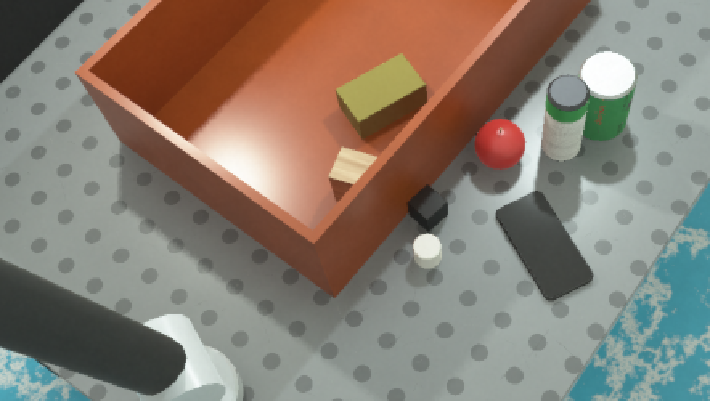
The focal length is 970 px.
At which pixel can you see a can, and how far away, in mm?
[564,117], 1209 mm

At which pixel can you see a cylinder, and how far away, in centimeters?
(428, 251), 123.7 centimeters

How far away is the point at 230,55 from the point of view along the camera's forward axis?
4.761 ft

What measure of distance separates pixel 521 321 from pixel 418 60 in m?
0.422

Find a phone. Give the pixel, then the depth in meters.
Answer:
(543, 246), 1.247 meters

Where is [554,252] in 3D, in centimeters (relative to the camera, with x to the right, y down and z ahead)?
(25.8, 6.7, 124.1)

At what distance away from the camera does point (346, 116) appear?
1376mm

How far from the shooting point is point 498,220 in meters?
1.273

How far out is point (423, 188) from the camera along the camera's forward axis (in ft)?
4.178

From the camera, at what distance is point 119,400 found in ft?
4.035

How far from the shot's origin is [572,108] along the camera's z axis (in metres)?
1.193

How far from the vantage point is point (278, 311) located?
1259 mm

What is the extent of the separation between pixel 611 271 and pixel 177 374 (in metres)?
0.556

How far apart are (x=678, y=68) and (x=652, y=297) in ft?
2.356

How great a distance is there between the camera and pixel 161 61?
136.4 centimetres

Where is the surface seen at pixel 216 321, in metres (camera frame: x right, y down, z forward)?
(-0.179, 0.157, 1.263)
